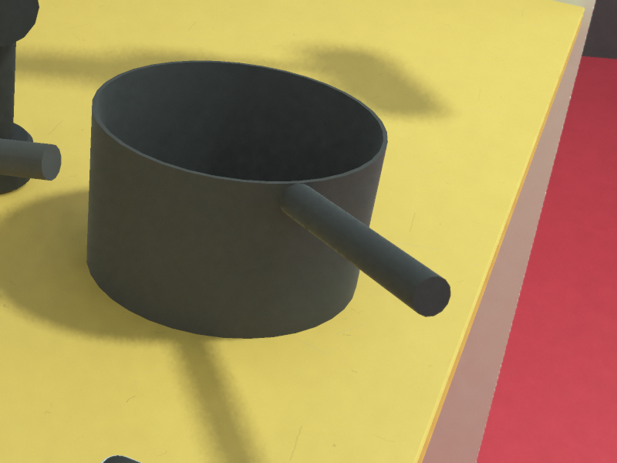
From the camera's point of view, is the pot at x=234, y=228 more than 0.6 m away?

yes

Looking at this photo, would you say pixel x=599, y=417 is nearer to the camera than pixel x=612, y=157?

yes

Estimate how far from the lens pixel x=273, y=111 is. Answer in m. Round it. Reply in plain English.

Maybe 0.94 m.

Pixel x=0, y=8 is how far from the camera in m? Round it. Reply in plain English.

I'd estimate 0.87 m.

